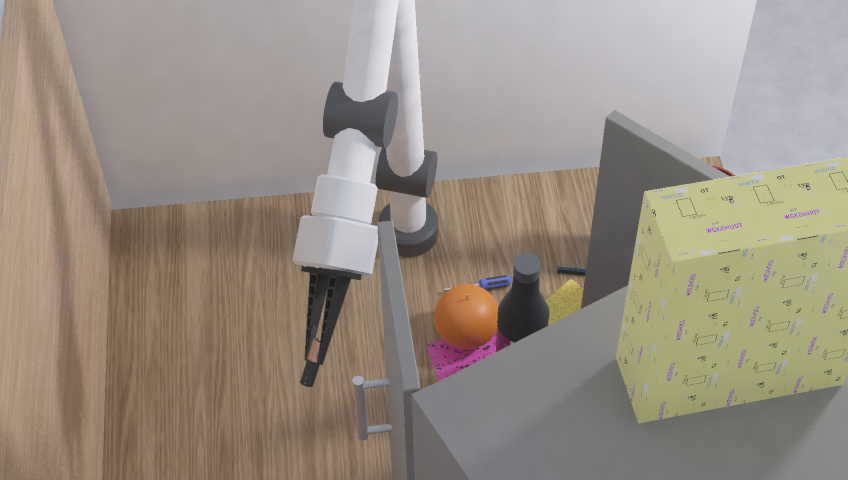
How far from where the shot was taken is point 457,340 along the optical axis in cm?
176.9

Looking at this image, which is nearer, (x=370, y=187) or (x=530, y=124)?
(x=370, y=187)

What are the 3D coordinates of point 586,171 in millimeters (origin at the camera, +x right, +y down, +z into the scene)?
(223, -94, 1989)

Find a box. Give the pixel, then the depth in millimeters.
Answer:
(738, 291), 1018 millimeters

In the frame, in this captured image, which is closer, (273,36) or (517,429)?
(517,429)

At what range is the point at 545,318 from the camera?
166.6 cm

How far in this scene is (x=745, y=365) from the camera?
110.3 cm

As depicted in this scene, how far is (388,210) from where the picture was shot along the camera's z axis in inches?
75.05

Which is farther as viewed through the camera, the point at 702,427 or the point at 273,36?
the point at 273,36

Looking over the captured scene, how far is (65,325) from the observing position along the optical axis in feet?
5.161

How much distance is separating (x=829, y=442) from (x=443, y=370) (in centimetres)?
72.6

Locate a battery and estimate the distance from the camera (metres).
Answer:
(311,365), 1.494 metres

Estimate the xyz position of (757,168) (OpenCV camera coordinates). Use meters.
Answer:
(0.702, -0.151, 3.046)

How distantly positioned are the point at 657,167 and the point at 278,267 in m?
0.699

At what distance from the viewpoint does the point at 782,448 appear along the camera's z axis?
1126 mm

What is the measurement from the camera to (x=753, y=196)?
1005 millimetres

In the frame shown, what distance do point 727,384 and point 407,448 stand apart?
0.283 meters

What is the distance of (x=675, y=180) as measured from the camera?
4.360ft

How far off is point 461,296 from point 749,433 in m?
0.674
